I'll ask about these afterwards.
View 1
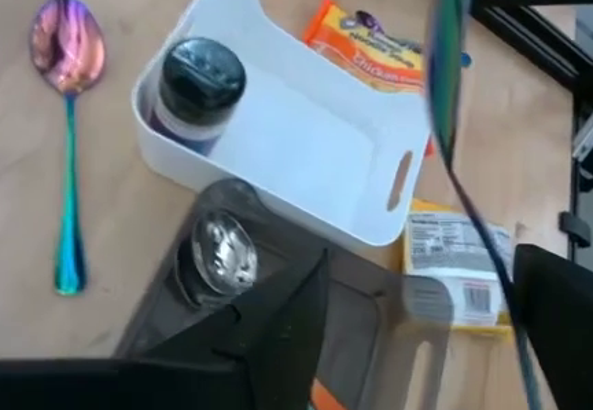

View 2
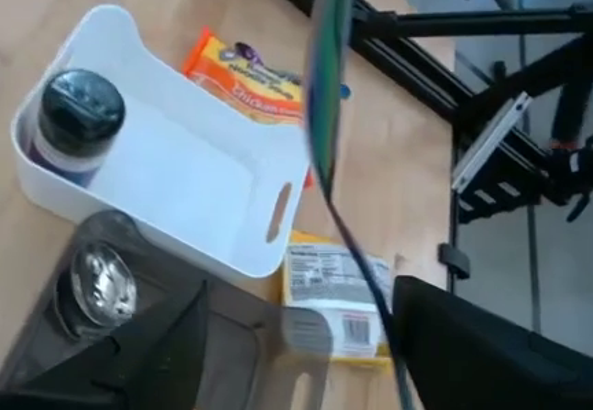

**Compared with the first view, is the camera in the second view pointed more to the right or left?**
right

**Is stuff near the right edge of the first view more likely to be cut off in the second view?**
no

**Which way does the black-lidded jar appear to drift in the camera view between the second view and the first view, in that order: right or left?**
right

